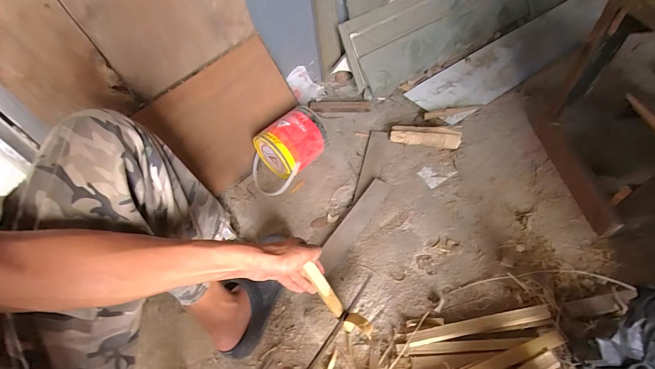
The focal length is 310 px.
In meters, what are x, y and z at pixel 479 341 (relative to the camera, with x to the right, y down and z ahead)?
(0.290, 0.299, 0.584)

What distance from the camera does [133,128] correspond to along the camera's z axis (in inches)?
15.93

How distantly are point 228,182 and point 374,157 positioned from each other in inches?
17.08

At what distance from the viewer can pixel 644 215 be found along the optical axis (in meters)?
0.63

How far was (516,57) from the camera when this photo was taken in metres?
1.15

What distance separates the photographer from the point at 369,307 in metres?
0.66

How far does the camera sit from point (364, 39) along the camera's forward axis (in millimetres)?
1029

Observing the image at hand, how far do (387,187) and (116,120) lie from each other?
62.8 centimetres

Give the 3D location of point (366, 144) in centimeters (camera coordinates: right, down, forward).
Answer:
(12.0, -12.5, 94.7)

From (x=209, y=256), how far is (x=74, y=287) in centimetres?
13.3

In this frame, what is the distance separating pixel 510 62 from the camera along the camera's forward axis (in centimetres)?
113.6

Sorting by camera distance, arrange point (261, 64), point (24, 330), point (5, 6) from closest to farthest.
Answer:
point (24, 330) → point (5, 6) → point (261, 64)

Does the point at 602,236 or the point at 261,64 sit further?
the point at 261,64

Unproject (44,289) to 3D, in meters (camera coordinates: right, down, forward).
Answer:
(-0.269, 0.099, 0.290)

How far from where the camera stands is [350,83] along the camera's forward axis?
45.33 inches

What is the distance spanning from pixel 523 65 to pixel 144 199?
1287 millimetres

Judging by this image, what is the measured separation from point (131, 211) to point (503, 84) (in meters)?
1.17

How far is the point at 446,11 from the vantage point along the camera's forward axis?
1185mm

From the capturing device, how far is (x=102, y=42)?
25.11 inches

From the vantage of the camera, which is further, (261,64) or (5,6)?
(261,64)

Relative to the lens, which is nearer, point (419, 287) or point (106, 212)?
point (106, 212)

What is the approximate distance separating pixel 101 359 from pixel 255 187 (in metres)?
0.57

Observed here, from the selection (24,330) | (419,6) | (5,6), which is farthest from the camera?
(419,6)
